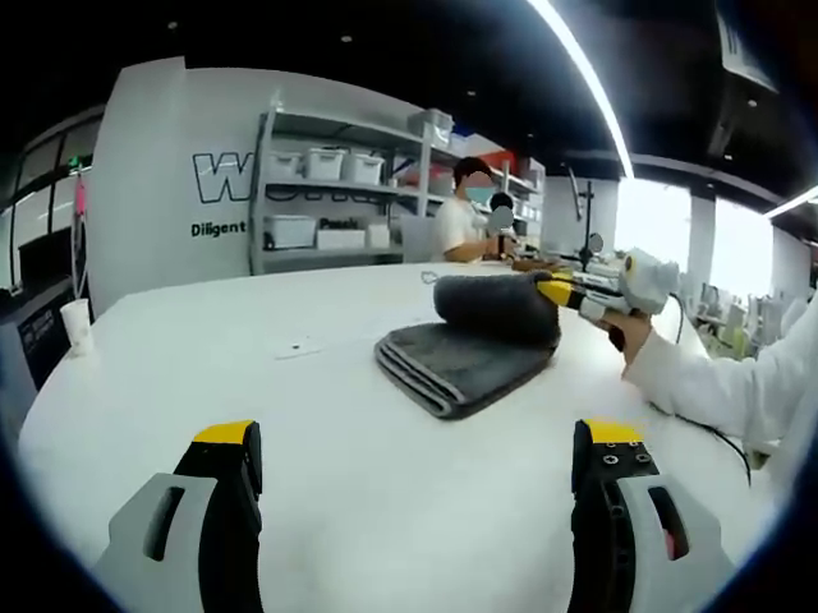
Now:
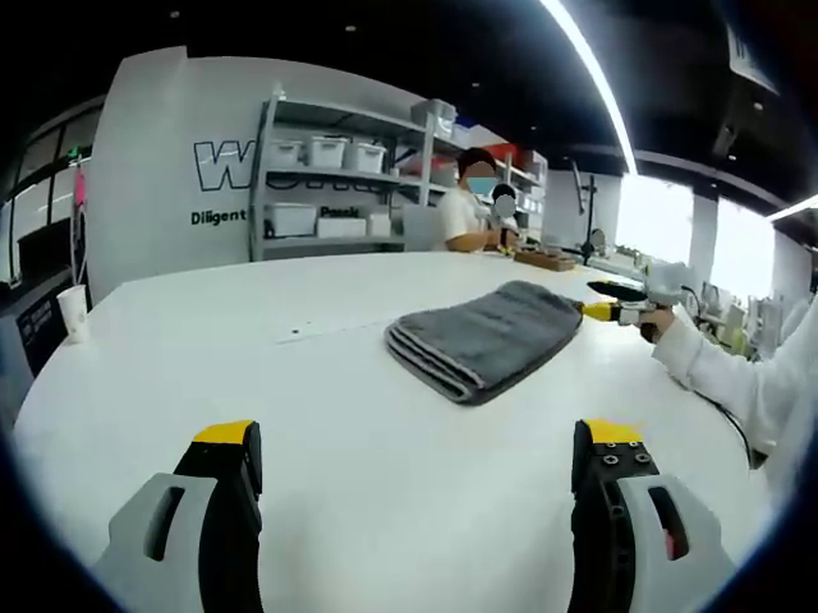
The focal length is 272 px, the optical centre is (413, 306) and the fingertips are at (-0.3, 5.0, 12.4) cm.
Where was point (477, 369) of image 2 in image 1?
[459, 385]
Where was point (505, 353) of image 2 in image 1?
[488, 368]
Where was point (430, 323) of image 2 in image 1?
[419, 338]
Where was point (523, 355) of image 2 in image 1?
[506, 371]
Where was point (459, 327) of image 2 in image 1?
[447, 342]
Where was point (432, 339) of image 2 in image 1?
[420, 354]
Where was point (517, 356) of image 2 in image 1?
[499, 372]
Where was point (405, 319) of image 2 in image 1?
[395, 334]
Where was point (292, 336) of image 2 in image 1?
[288, 352]
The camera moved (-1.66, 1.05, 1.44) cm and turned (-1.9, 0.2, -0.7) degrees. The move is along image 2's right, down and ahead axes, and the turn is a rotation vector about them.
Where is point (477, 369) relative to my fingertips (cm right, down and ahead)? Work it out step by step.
Same point in image 1: (459, 385)
Lens distortion: small
Corrected for the turn = (459, 385) rotated by (1.9, -0.2, 0.7) degrees = (457, 376)
Disparity in x = 457 - 477 = -20 px
Pixels from centre = 457 - 413 = 44 px
Depth = (focal length * move right - pixels from centre * move ahead) / disparity = (272 * (-1.66) - 44 * 1.44) / (-20) = (-451.52 - 63.36) / (-20) = -514.88 / (-20) = 25.7 cm
Right of the camera ≈ 6.2 cm
Down from the camera ≈ 6.3 cm
From the fingertips = (right, down, depth) - fingertips = (6.2, 6.3, 25.7) - (-0.3, 5.0, 12.4) = (6.5, 1.3, 13.3) cm
If I closed now, would that point be between the fingertips? no
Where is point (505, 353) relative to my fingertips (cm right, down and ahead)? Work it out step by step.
Same point in image 1: (488, 368)
Lens distortion: too large to triangulate
Estimated depth ≈ 29.7 cm
Right of the camera ≈ 10.6 cm
Down from the camera ≈ 5.4 cm
From the fingertips = (right, down, depth) - fingertips = (10.6, 5.4, 29.7) - (-0.3, 5.0, 12.4) = (10.9, 0.4, 17.3) cm
If I closed now, would that point be between the fingertips? no
